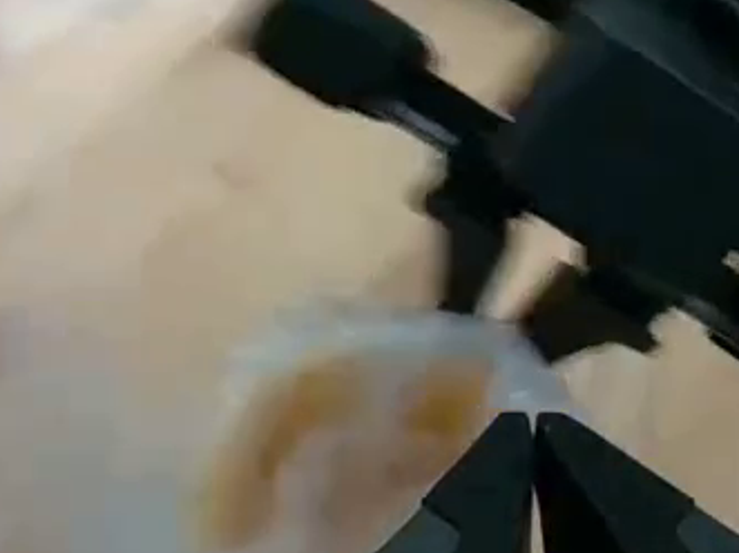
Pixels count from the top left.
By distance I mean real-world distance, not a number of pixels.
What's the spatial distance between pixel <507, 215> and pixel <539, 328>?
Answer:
About 32 mm.
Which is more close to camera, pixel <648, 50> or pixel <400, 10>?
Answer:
Pixel <648, 50>.
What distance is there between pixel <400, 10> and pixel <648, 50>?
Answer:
About 344 mm.
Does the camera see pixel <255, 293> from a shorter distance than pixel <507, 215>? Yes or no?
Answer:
No.
